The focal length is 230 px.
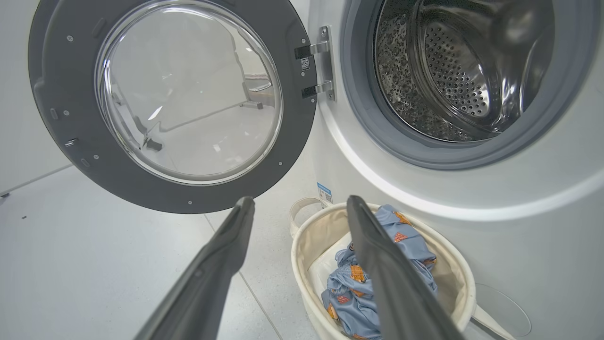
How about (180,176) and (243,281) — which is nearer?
(180,176)

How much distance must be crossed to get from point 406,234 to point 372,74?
324 millimetres

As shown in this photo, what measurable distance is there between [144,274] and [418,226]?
833 mm

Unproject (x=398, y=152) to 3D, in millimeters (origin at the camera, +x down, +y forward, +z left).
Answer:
(-32, 451, -194)

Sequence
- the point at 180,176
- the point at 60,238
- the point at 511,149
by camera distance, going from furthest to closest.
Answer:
the point at 60,238, the point at 180,176, the point at 511,149

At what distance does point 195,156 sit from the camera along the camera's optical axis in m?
0.450

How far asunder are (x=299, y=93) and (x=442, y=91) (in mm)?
419

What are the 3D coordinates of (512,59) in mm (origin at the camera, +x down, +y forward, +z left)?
(-248, 499, -484)

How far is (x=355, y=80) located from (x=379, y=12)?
0.408ft

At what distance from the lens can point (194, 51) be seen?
0.377 m

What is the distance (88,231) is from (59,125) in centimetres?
94.9

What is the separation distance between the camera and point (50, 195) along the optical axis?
1373 mm

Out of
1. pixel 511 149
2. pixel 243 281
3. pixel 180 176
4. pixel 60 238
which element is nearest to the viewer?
pixel 511 149

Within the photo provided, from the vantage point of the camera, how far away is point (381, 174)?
511 mm

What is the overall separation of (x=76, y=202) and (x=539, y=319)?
1.872 m

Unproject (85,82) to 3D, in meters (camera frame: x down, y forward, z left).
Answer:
(-0.129, 0.335, 0.321)

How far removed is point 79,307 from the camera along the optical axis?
0.669 meters

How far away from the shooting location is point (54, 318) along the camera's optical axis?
64.5 centimetres

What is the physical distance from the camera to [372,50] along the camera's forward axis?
18.09 inches

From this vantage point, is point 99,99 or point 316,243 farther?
point 316,243

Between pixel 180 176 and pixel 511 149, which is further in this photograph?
pixel 180 176

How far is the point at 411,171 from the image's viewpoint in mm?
443

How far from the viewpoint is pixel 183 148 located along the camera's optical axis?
1.426ft
